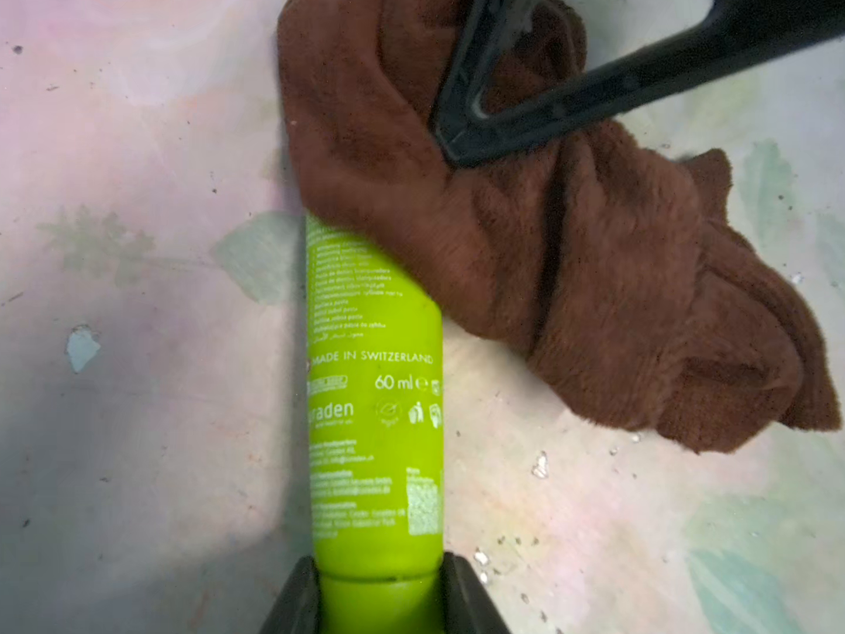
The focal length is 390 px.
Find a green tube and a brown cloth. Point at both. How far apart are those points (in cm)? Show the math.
Green tube: at (376, 412), depth ≈ 8.7 cm
Brown cloth: at (575, 249), depth ≈ 9.4 cm
Offset in the image plane ≈ 5.9 cm
Depth offset = 9.4 − 8.7 = 0.7 cm
Straight-line distance = √(offset in the image plane² + depth offset²) = √(5.9² + 0.7²) = 5.9 cm
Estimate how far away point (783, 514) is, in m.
0.116
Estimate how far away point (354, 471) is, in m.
0.085
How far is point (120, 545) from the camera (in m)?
0.103
